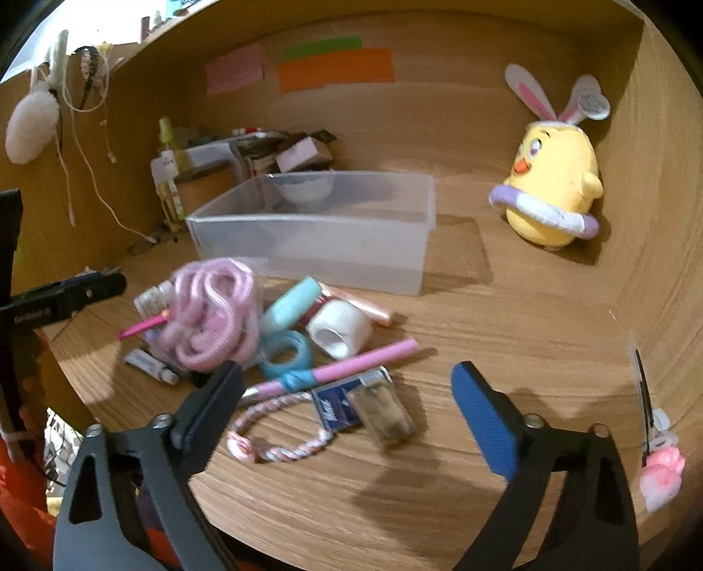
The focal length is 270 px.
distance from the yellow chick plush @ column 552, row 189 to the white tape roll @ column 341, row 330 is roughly 28.4 centimetres
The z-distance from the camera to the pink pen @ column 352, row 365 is 17.2 centimetres.
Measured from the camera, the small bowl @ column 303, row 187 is 36.6 centimetres away.
